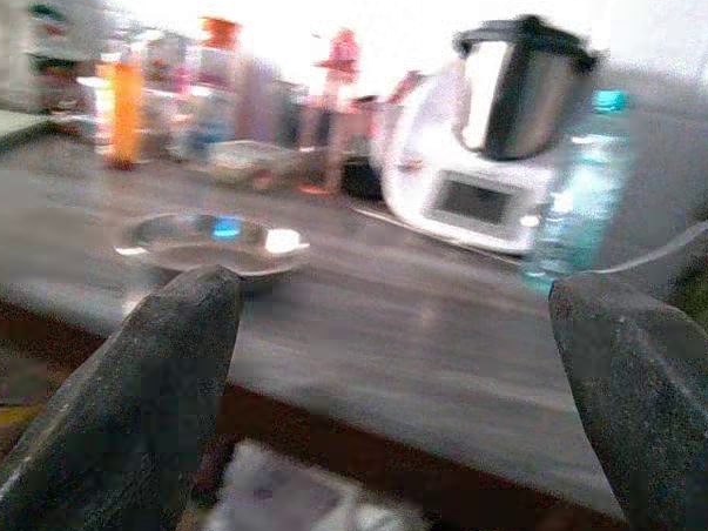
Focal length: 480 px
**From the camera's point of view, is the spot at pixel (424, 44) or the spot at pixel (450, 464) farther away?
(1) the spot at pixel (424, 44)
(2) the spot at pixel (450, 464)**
1

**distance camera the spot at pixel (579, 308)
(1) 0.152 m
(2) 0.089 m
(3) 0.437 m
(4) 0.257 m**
2

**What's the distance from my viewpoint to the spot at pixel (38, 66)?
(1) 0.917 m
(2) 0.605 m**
1

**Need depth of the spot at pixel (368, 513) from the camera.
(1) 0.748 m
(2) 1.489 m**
1

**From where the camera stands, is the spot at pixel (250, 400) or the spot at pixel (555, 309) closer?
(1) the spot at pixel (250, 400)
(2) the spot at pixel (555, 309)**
2

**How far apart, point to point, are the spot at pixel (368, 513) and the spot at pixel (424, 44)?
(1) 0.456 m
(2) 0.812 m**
2

